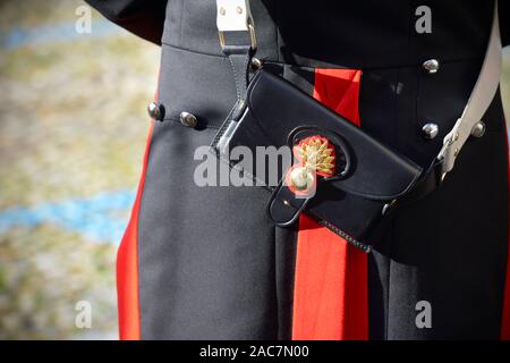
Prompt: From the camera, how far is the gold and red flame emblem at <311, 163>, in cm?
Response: About 108.7 cm.

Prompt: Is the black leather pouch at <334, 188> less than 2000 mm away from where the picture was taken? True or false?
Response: true

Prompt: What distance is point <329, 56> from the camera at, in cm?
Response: 108.6 cm.

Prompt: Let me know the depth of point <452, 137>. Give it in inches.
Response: Roughly 42.6 in from the viewpoint.

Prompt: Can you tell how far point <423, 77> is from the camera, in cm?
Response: I'd estimate 109.1 cm.

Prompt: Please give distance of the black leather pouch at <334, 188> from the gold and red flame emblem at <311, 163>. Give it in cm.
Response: ~3.8 cm

